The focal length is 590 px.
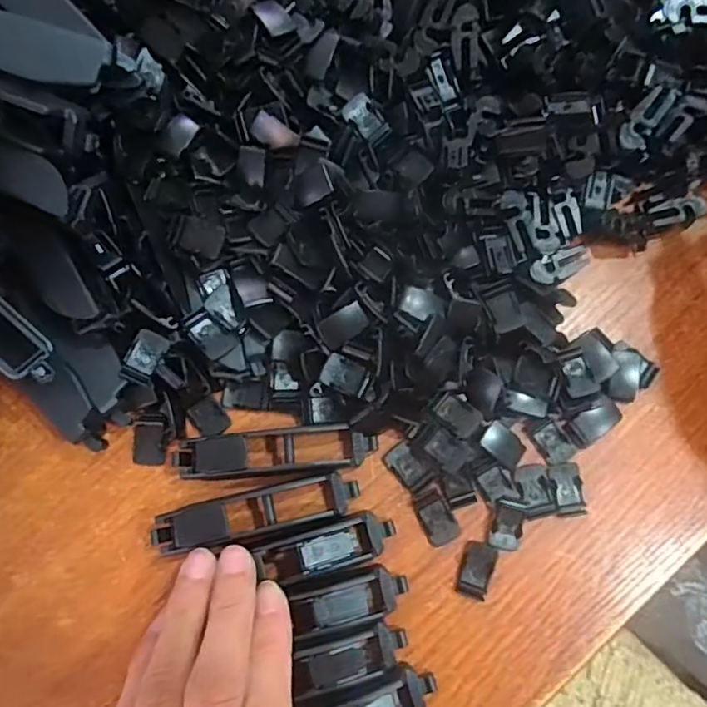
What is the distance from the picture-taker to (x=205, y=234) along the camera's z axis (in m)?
0.23

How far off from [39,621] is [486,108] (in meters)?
0.27

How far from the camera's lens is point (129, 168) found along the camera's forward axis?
0.24 m

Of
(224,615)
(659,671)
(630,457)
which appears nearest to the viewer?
(224,615)

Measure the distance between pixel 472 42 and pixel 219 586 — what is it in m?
0.23

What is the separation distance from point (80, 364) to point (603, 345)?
0.21 m

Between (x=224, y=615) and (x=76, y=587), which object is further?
(x=76, y=587)

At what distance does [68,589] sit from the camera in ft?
0.73

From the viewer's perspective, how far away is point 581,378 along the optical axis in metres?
0.24

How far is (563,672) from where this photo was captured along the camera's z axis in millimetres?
222

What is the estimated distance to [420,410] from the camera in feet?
0.76

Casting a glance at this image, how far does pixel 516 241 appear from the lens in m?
0.25

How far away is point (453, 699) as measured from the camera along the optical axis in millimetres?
218

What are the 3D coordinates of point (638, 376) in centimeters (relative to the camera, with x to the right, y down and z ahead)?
(11.8, 0.9, 24.4)

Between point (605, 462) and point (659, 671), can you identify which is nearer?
point (605, 462)

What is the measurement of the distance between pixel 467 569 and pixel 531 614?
0.03m

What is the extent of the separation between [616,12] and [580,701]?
0.31 metres

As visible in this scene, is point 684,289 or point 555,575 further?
point 684,289

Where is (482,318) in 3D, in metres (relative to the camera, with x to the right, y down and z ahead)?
(0.052, -0.014, 0.239)

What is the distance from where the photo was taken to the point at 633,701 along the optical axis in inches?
11.12

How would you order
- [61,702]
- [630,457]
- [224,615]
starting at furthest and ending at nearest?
[630,457]
[61,702]
[224,615]

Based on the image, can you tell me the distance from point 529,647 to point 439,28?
9.91 inches

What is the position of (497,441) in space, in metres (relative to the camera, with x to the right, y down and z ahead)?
(0.061, 0.037, 0.249)
